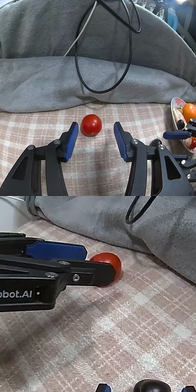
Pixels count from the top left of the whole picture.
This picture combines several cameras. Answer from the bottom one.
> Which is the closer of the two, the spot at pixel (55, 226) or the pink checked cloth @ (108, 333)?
The pink checked cloth @ (108, 333)
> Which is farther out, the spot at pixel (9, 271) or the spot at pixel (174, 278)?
The spot at pixel (174, 278)
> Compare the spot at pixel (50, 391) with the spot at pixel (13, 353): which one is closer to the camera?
The spot at pixel (50, 391)
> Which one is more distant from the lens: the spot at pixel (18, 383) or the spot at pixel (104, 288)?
The spot at pixel (104, 288)
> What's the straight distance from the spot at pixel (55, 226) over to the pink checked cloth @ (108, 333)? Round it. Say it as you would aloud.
Twenty-one centimetres
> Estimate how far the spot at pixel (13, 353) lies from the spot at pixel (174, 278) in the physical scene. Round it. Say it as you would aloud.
Seventeen centimetres
